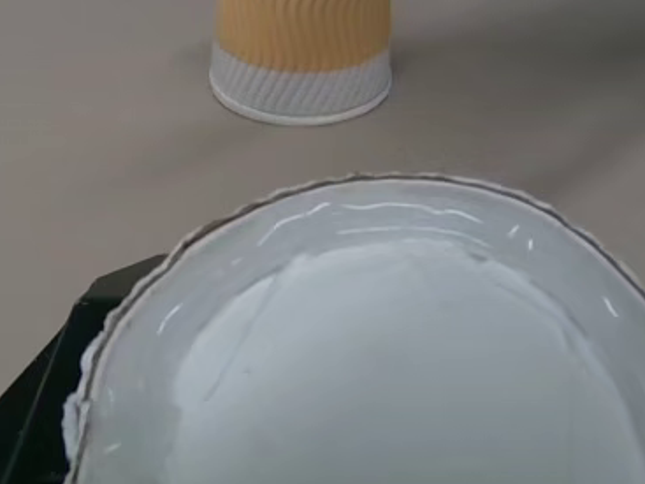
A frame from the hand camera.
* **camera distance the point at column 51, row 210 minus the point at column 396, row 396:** 5.4 inches
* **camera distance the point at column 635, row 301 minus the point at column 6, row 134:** -6.3 inches
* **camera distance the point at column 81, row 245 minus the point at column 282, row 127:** -2.0 inches
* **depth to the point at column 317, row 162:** 8.8 inches
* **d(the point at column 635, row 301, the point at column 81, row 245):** 6.0 inches
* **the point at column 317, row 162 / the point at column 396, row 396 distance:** 6.5 inches
